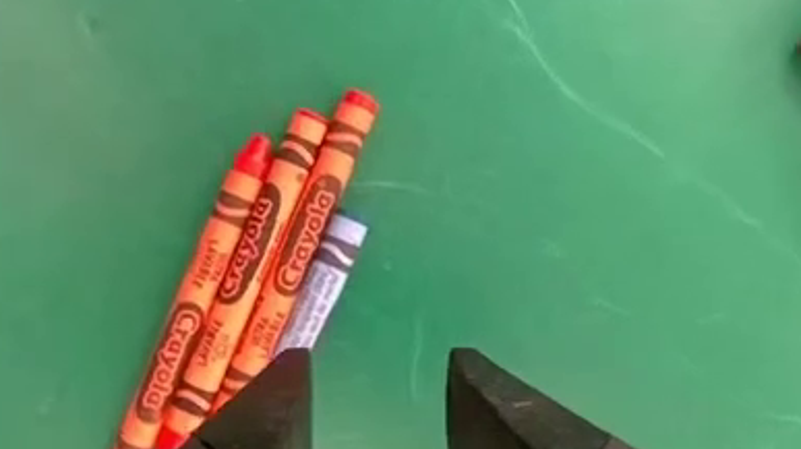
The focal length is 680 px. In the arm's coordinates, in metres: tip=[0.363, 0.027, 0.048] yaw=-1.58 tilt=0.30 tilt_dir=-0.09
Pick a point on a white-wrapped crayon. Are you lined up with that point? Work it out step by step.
White-wrapped crayon: pixel (344, 234)
Spot straight below the gripper: (368, 334)
Gap right in the picture ≈ -0.006 m
Gap up in the picture ≈ 0.024 m
Picture right, in the arm's axes = (cos(yaw), sin(yaw)) = (cos(-1.58), sin(-1.58)) = (-0.009, -1.000)
Picture up, in the arm's axes = (-sin(yaw), cos(yaw)) = (1.000, -0.009)
Move = gap right * picture right + gap up * picture up = -0.006 * (-0.009, -1.000) + 0.024 * (1.000, -0.009) = (0.024, 0.006) m
New position = tip + move = (0.363, 0.027) + (0.024, 0.006) = (0.387, 0.033) m
Distance to move = sqrt(0.024^2 + 0.006^2) = 0.025 m
Lined up (within 0.02 m)? 0.025 >= 0.02, so no
